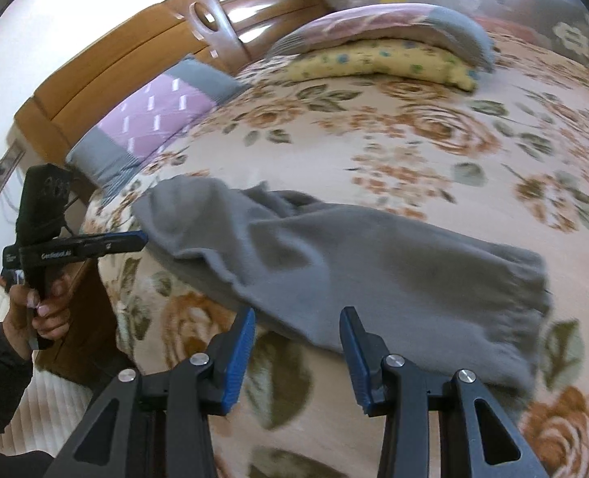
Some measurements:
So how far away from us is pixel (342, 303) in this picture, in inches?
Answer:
It's 7.5 inches away.
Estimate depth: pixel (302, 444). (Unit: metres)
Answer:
It's 0.134 metres away.
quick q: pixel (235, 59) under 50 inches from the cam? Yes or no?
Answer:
Yes
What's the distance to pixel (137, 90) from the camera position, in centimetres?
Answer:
Maybe 67.6 centimetres.
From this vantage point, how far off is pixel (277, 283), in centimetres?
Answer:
About 20.9 centimetres from the camera.
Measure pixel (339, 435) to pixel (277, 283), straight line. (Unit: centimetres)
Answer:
Just about 13.4 centimetres.
